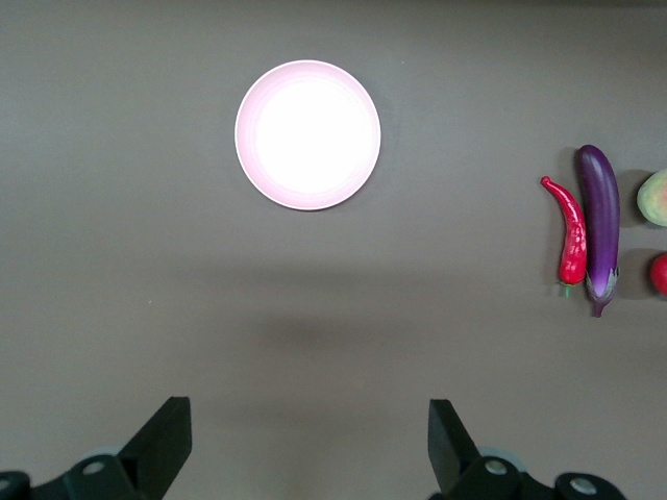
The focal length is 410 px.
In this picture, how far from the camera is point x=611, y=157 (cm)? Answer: 57.3 cm
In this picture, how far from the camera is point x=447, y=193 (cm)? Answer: 58.0 cm
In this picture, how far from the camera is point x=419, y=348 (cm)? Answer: 61.3 cm
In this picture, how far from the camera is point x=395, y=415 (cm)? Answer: 63.1 cm
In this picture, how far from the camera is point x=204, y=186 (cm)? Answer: 57.9 cm
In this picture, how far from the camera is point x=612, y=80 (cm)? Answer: 55.6 cm
